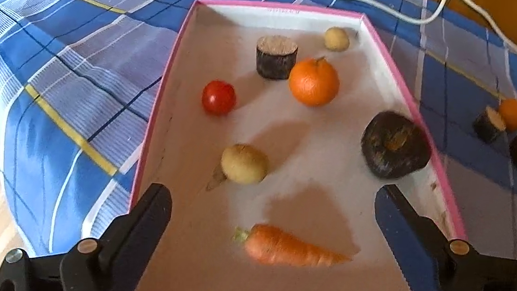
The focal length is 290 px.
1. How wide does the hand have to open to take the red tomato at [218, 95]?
Around 2.4 centimetres, I'd say.
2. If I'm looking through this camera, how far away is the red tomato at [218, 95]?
The red tomato at [218, 95] sits about 19.6 centimetres away.
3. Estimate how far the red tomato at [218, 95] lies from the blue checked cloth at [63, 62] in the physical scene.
Estimated: 18.2 centimetres.
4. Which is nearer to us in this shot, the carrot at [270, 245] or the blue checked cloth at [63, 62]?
It looks like the carrot is nearer.
